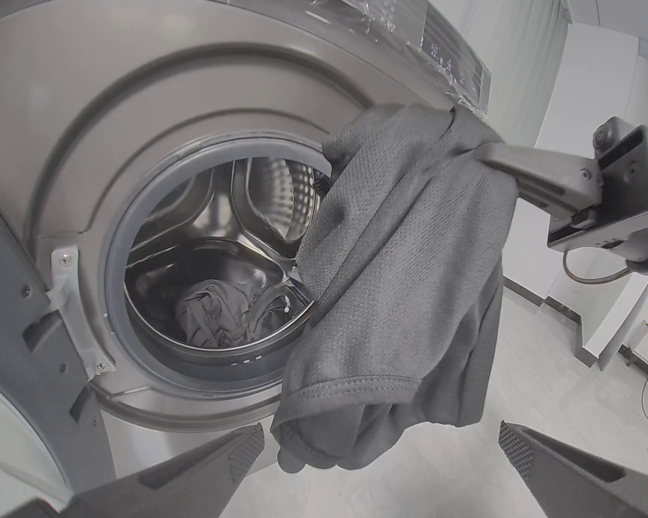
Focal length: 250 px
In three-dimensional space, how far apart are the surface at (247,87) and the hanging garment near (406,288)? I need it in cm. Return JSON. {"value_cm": 20.4}
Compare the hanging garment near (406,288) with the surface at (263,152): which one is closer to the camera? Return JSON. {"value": "hanging garment near (406,288)"}
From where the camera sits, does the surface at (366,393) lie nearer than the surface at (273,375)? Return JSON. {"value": true}
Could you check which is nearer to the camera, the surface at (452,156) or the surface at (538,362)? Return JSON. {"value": "surface at (452,156)"}
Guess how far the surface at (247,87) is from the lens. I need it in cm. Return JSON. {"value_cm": 19.1}
